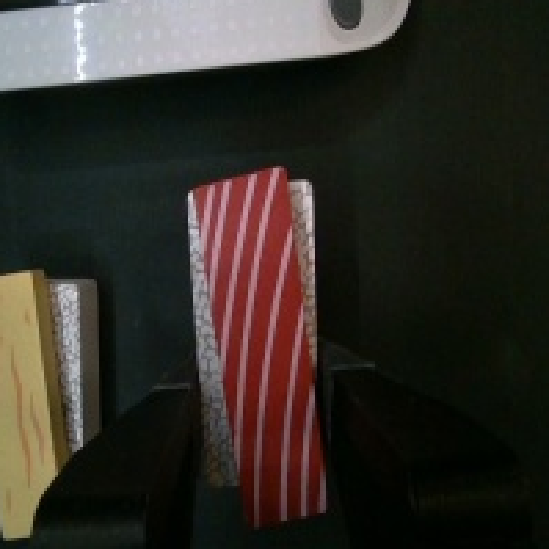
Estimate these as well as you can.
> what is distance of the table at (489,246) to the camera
Depth: 16.8 cm.
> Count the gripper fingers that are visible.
Two gripper fingers.
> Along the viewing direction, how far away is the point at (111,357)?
It's about 16.6 cm away.
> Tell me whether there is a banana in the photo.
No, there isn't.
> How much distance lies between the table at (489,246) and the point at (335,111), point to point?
Roughly 7.0 cm in a straight line.
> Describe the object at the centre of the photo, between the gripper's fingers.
It is a red block with white diagonal stripes, lying on a speckled whitish block.
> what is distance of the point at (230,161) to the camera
Roughly 16.4 cm from the viewpoint.
